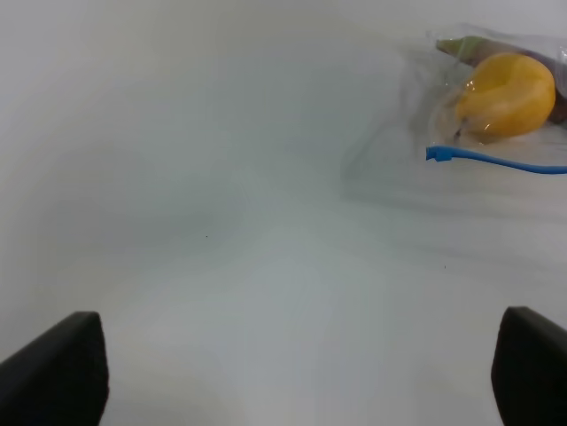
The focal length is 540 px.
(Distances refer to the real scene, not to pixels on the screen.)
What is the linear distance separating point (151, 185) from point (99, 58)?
6.85 inches

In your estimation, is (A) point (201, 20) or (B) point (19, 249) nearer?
(B) point (19, 249)

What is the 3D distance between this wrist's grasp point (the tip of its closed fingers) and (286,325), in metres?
0.26

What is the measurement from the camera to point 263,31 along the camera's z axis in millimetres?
572

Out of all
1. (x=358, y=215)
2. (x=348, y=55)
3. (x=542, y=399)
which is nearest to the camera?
(x=542, y=399)

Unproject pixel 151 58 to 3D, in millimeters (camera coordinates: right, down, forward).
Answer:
(-137, -158, 542)

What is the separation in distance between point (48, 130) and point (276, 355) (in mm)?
289

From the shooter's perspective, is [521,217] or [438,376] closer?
[438,376]

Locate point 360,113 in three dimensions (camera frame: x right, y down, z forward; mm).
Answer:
(68, -98, 513)

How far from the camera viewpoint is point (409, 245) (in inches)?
16.83

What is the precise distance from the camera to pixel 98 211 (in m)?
0.43

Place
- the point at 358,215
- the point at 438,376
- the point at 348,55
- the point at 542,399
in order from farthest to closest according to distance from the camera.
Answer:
the point at 348,55 → the point at 358,215 → the point at 438,376 → the point at 542,399

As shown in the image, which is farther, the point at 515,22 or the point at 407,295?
the point at 515,22

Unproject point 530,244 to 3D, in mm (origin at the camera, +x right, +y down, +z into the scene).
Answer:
(194, 23, 435)

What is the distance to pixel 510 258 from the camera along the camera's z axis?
42.5 cm

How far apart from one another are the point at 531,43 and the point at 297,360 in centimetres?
40.8

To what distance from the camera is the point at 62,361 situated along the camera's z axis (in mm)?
102

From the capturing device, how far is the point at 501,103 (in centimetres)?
42.8

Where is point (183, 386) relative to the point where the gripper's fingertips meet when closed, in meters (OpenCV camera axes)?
(-0.072, 0.081, 0.228)

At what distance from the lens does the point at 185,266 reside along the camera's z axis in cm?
40.5

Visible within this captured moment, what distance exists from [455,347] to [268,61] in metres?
0.33

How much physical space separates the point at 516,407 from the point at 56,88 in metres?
0.51

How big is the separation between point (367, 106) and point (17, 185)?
31.6cm

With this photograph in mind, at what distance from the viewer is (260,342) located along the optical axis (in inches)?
14.64

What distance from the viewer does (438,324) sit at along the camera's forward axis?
0.39 meters

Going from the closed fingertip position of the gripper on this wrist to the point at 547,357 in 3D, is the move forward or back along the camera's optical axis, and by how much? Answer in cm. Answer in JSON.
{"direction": "back", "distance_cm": 2.3}

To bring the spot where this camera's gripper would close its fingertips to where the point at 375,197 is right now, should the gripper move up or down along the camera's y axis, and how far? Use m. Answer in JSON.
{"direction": "up", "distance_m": 0.046}
